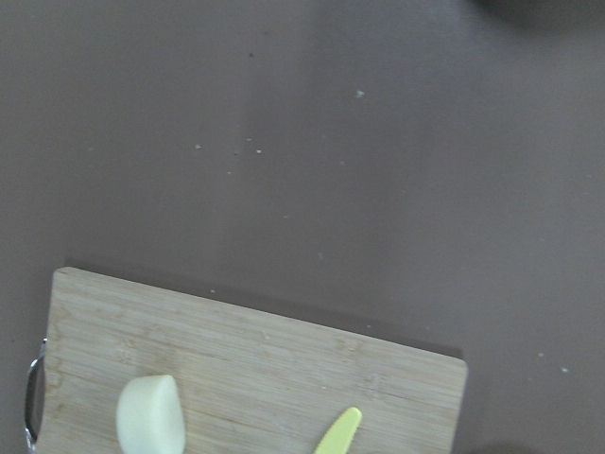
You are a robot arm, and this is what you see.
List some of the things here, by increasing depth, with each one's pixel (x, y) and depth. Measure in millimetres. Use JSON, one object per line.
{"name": "white vegetable piece", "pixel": [149, 418], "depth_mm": 308}
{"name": "green knife", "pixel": [338, 437], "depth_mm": 325}
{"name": "wooden cutting board", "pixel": [249, 380], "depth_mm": 336}

